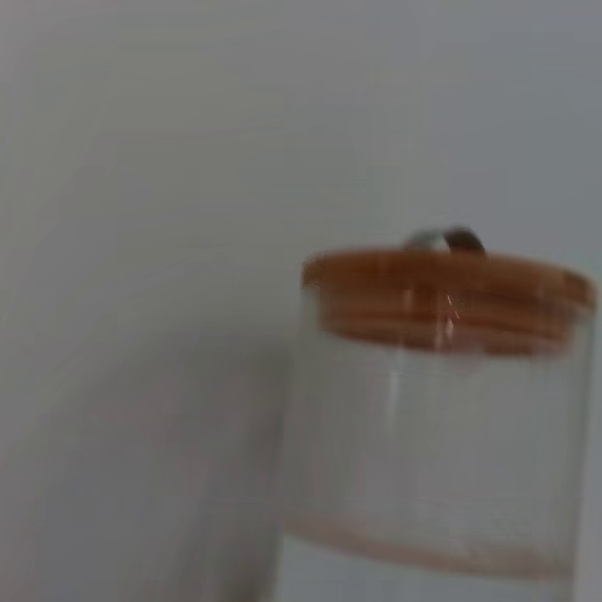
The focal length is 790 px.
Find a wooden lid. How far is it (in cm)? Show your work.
Position in the image: (455, 301)
Opposite edges: (445, 350), (451, 251)
Span in pixels = √((451 - 445)² + (350 - 251)²) = 99 px
True span ≈ 4.6 cm
Depth = focal length · true span / span in pixels = 790 · 4.6 / 99 = 36.7 cm
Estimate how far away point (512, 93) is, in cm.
57.3
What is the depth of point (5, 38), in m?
0.390
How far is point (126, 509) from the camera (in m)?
0.426
